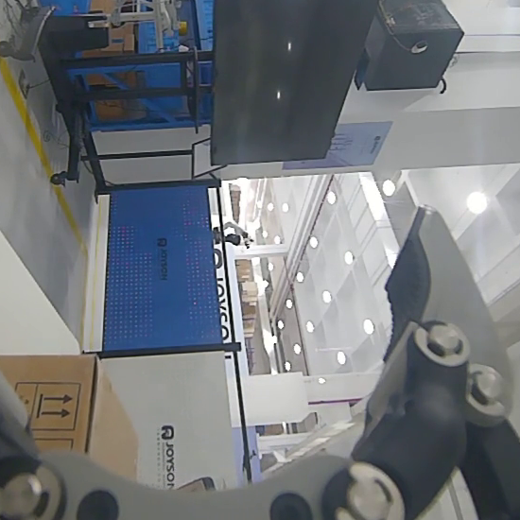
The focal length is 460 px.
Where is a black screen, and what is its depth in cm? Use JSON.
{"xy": [291, 60], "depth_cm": 240.9}
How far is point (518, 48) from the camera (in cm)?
356.5
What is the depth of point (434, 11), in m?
3.28
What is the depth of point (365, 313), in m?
5.58
